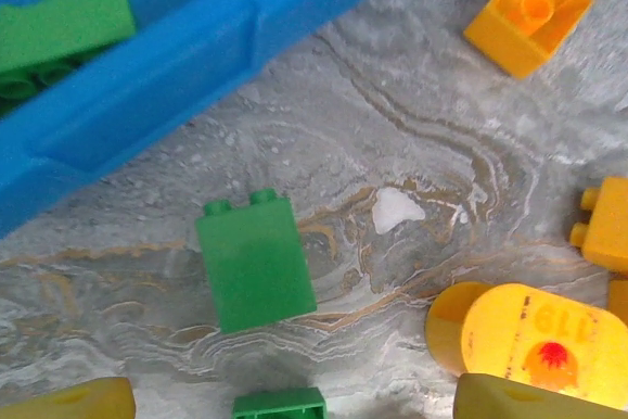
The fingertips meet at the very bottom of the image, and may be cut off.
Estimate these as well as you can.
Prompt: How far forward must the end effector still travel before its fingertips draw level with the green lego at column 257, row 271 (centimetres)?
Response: 5.0 cm.

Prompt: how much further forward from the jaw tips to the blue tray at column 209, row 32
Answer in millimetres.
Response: 64 mm.

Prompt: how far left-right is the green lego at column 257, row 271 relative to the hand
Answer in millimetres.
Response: Left: 11 mm.

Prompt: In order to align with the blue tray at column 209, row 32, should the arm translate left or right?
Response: Left.

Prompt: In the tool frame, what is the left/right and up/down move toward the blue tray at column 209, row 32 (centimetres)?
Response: Left: 2.4 cm / up: 7.3 cm.

